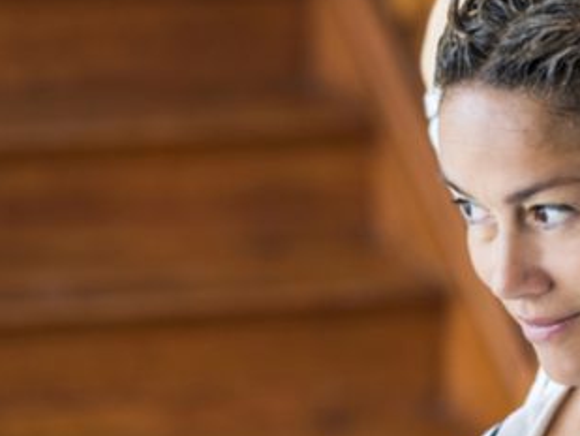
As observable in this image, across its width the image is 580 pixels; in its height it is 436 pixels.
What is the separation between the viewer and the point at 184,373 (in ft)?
10.4

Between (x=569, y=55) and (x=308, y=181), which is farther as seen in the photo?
(x=308, y=181)

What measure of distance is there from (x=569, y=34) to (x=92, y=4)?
2216 millimetres

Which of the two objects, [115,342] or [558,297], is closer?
[558,297]

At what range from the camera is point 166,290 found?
3.19m

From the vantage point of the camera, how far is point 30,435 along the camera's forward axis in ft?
10.3

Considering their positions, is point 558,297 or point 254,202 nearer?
point 558,297

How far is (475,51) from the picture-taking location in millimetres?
1420

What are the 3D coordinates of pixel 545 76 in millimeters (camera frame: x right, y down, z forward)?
(152, -85, 1378)

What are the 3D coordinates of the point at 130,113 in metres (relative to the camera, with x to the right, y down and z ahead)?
(-0.23, -0.15, 3.39)

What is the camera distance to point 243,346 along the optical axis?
3.18 meters

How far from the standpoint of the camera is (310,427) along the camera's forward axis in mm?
3157

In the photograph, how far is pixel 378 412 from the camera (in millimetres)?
3200

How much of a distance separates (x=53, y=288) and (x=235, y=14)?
61 cm

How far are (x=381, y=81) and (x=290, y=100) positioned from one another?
0.76ft

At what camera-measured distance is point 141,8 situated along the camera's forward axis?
3.56 m

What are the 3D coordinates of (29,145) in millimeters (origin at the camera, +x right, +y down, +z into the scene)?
(-369, -102, 3286)

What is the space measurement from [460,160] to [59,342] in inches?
70.7

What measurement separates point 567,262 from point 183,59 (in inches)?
89.3

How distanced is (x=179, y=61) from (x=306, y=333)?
59 cm

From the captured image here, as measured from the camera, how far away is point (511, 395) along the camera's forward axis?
2.91 metres
